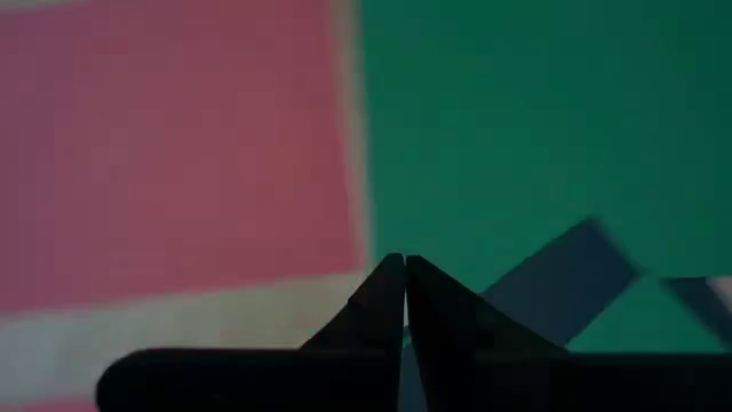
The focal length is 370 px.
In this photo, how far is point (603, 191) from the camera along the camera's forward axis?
24.9 cm

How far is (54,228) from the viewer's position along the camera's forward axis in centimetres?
24.8

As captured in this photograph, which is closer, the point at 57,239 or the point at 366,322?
the point at 366,322

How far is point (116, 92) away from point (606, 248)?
0.361 metres

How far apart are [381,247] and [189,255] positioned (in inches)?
4.99

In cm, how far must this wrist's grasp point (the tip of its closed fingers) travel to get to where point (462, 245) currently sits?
14.2

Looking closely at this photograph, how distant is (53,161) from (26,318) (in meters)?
0.106

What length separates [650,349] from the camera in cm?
22.7

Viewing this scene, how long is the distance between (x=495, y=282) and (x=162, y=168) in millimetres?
238

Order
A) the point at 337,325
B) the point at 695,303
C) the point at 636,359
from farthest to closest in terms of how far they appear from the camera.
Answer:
the point at 695,303 → the point at 337,325 → the point at 636,359

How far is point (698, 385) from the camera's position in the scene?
35 millimetres

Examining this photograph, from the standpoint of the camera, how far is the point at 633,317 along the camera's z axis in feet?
0.759

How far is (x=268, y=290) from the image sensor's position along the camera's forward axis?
238 mm

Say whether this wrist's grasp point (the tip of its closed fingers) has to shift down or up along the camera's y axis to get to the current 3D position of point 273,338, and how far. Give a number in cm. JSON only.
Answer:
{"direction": "down", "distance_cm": 6.1}

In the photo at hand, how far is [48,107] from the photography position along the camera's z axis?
26.8cm

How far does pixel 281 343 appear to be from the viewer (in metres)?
0.230

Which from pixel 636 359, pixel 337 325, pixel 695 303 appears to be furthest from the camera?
pixel 695 303

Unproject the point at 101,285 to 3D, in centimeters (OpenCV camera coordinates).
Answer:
(-17.5, 4.9, 24.0)

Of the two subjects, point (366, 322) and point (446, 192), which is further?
point (446, 192)

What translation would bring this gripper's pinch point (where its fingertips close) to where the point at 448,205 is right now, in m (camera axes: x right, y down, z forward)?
(0.043, -0.022, 0.138)

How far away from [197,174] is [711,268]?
34.7 cm

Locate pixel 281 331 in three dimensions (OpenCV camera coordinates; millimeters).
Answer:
(-55, 76, 232)

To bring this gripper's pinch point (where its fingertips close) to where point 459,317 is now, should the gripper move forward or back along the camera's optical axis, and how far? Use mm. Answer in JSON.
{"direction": "back", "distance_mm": 42}

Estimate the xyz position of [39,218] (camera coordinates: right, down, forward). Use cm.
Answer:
(-22.5, 0.6, 25.0)

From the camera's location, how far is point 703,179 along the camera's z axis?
0.819ft

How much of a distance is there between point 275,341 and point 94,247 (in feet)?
0.453

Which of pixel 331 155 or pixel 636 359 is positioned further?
pixel 331 155
